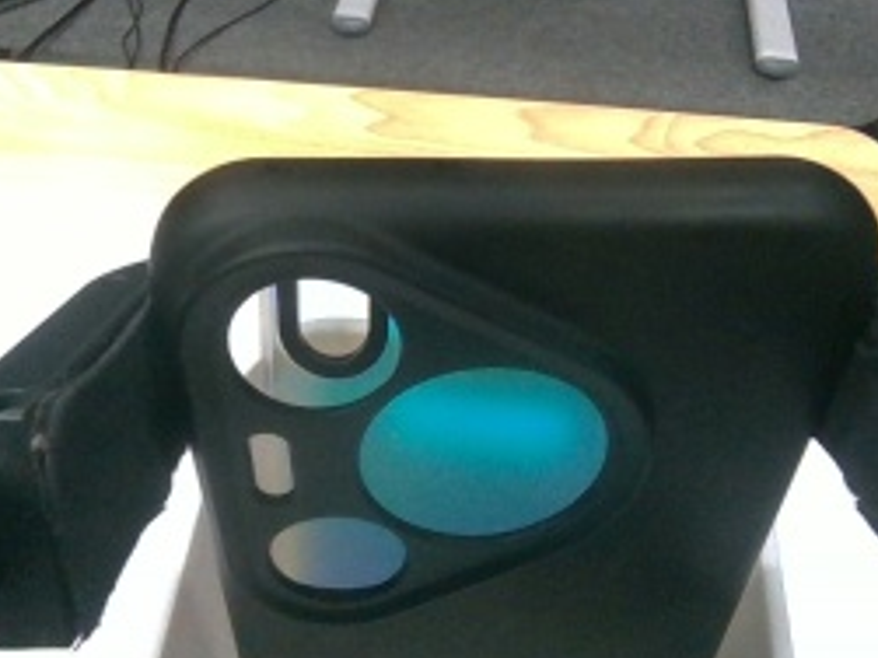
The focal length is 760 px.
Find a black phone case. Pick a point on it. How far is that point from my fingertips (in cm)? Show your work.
Where the fingertips would meet: pixel (481, 302), depth ≈ 11.2 cm
Black phone case: pixel (519, 418), depth ≈ 8.5 cm
Ahead = object depth - fingertip depth = 8.5 - 11.2 = -2.7 cm
Right of the fingertips ≈ 0.2 cm
Down from the fingertips ≈ 1.1 cm
Total distance = √(ahead² + right² + down²) = √((-2.7)² + 0.2² + 1.1²) = 2.9 cm
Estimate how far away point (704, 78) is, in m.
1.32
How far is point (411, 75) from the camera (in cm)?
132.0
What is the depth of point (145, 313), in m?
0.08
